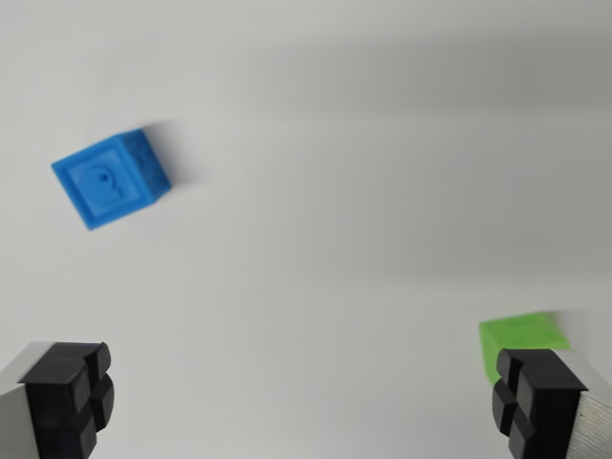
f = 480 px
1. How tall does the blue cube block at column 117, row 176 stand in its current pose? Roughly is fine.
Approximately 5 cm
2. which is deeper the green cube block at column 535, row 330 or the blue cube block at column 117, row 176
The green cube block
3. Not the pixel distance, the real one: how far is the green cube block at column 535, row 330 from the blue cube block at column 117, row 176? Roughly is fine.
Approximately 35 cm
